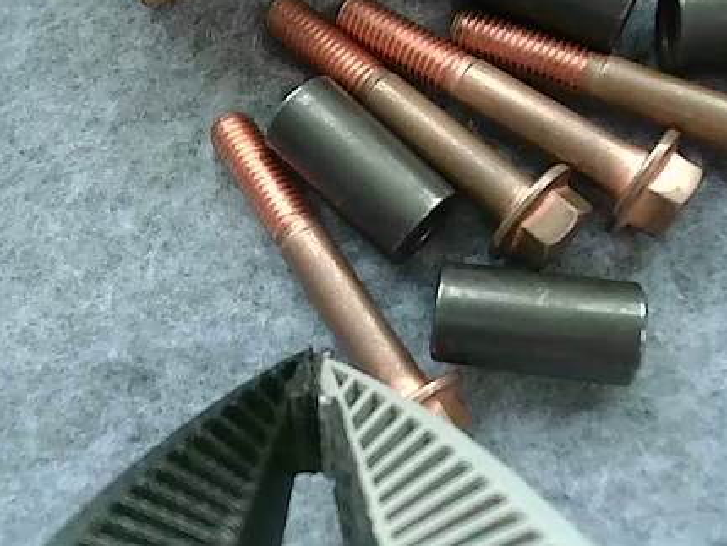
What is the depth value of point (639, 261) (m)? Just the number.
0.139
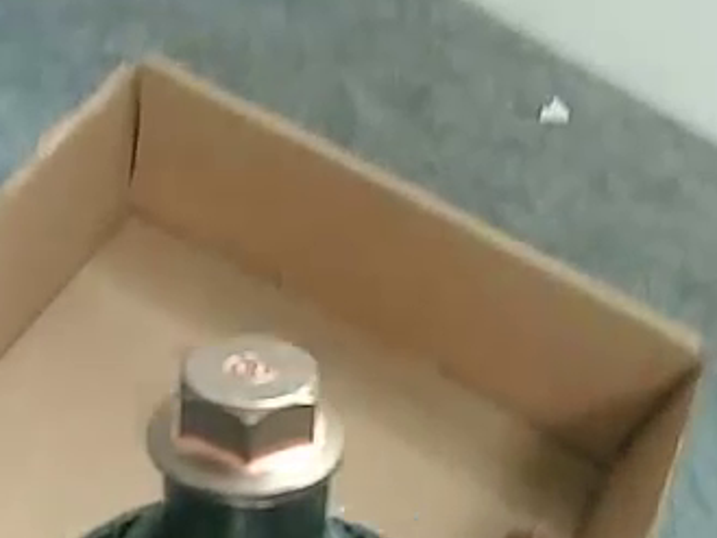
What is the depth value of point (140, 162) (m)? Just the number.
0.265
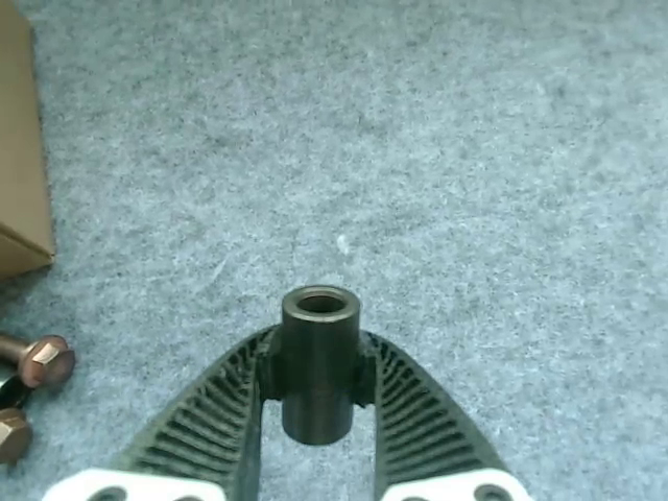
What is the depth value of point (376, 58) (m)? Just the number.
0.239
